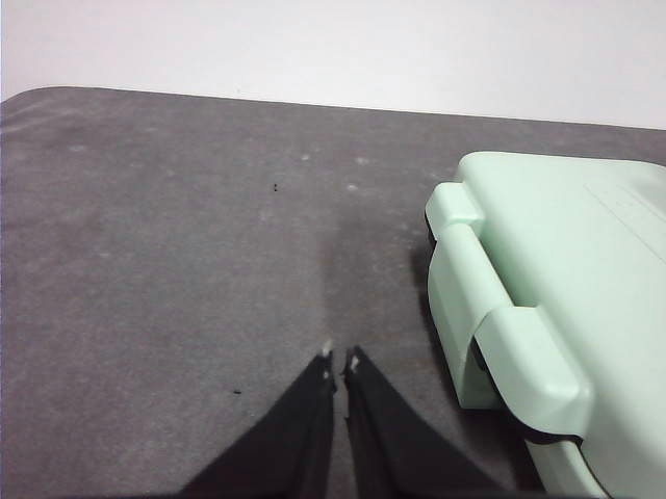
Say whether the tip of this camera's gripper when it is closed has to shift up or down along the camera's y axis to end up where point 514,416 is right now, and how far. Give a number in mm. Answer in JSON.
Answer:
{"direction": "down", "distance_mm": 35}

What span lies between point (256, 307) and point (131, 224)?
0.469ft

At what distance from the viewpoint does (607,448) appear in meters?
0.162

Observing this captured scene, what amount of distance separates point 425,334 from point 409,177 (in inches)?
9.57

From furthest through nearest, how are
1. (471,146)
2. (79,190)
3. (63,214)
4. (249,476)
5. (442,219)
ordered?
1. (471,146)
2. (79,190)
3. (63,214)
4. (442,219)
5. (249,476)

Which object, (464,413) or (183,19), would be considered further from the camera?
(183,19)

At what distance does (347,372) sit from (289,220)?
0.174 metres

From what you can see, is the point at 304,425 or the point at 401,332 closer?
the point at 304,425

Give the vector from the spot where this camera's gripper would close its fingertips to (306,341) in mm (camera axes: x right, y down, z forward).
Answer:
(-22, 26, 164)

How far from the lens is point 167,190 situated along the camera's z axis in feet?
1.403

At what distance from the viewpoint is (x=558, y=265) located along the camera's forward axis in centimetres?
22.2

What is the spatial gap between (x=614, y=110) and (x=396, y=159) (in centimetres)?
40.5

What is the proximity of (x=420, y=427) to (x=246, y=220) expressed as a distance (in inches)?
13.19

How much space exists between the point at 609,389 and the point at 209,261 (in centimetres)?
26.4

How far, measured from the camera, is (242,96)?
0.672m

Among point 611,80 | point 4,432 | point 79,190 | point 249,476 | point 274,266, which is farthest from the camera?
point 611,80

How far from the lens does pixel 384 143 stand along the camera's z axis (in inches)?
22.86

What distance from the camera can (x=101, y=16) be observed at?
60.3 cm

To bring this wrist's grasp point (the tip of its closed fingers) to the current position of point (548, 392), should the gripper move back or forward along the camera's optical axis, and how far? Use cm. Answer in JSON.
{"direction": "forward", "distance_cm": 4.9}

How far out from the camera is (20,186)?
16.17 inches

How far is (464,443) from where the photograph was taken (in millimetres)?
238

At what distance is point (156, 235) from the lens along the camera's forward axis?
14.42 inches

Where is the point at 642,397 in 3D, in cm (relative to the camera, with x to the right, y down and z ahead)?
(10.2, 5.0, 16.0)

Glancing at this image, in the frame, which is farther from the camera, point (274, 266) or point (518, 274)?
point (274, 266)

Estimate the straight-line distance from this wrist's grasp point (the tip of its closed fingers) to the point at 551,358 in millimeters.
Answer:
100

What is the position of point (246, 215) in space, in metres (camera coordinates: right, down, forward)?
(-0.081, -0.029, 0.405)

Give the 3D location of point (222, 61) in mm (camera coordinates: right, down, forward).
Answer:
(-161, -256, 644)
